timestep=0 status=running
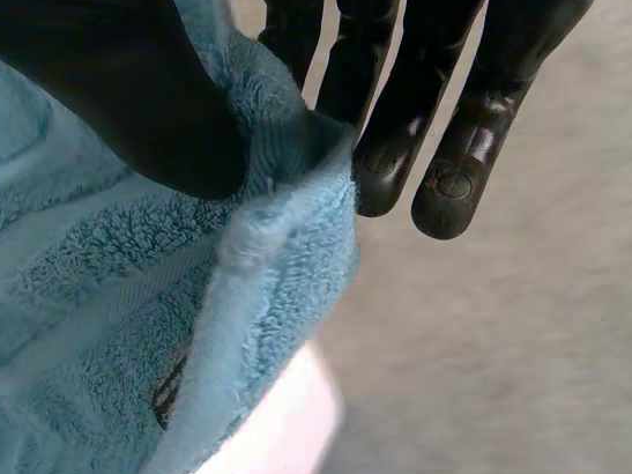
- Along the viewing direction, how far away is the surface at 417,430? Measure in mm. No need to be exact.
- 791 mm
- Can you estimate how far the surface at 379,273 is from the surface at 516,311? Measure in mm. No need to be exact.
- 215 mm
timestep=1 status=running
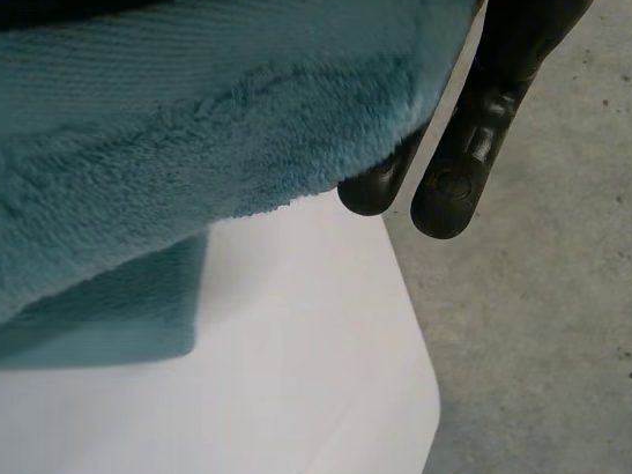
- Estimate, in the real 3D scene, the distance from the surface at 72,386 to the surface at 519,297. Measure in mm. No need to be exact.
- 487 mm
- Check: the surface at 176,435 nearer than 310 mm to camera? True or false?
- true
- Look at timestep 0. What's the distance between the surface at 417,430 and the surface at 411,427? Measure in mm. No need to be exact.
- 13 mm
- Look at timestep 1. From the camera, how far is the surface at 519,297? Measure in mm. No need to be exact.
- 535 mm
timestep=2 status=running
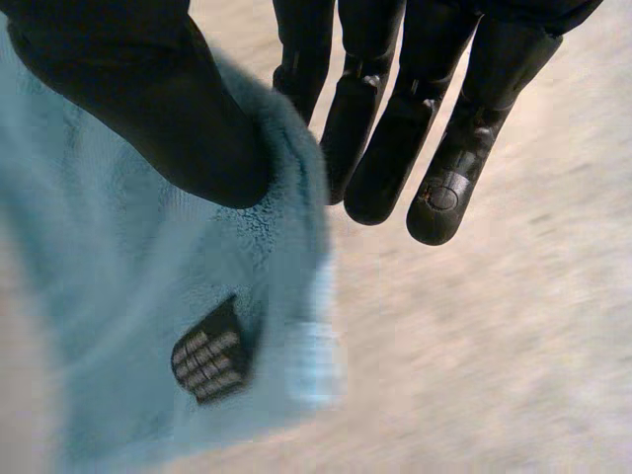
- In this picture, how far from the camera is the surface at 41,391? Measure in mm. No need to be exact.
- 466 mm
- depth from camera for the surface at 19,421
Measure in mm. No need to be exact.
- 458 mm
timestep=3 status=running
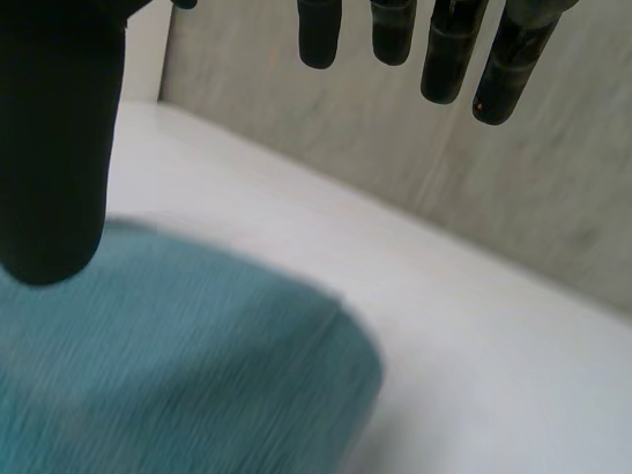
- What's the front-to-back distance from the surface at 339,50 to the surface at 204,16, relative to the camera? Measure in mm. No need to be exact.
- 128 mm
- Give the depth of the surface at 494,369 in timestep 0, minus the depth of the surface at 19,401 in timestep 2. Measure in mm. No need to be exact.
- 272 mm
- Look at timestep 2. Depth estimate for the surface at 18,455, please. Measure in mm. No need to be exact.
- 451 mm
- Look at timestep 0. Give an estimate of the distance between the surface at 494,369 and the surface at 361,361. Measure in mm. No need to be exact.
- 215 mm
